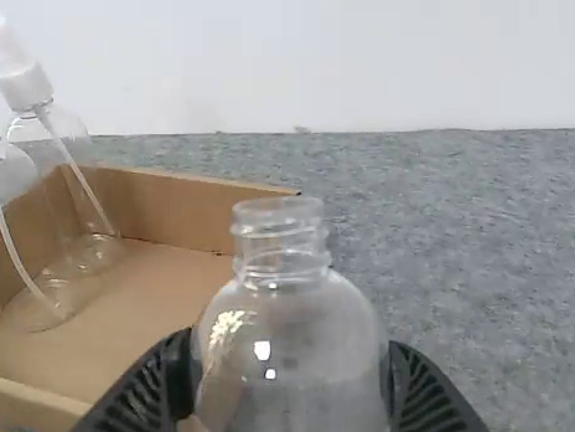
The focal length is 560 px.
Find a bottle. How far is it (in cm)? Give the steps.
Position in the image: (289, 348)
Edge pixels: (200, 367), (387, 363)
Size in the image = √((387 − 200)² + (367 − 363)²) = 187 px
Physical size ≈ 4.0 cm
Depth = focal length × physical size / size in the image = 560 × 4.0 / 187 = 12.0 cm
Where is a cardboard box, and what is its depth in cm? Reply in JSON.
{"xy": [8, 390], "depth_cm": 21.0}
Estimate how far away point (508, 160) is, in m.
0.401
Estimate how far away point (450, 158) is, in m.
0.406
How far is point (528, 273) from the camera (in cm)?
31.2
